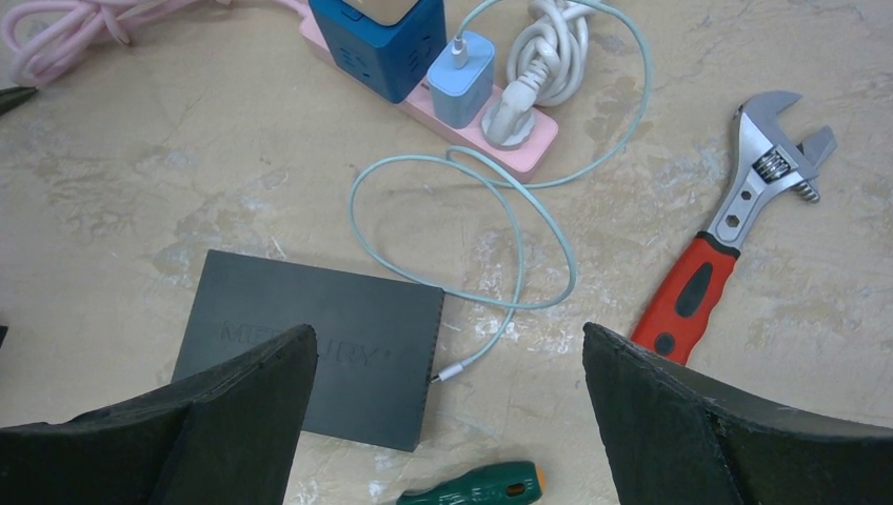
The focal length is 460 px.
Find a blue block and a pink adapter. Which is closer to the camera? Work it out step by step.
Blue block: at (460, 84), depth ≈ 26.6 cm
Pink adapter: at (519, 160), depth ≈ 29.9 cm
Depths: 26.6 < 29.9
Closer: blue block
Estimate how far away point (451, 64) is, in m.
0.27
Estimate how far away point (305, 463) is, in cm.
29.2
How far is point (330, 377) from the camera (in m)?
0.28
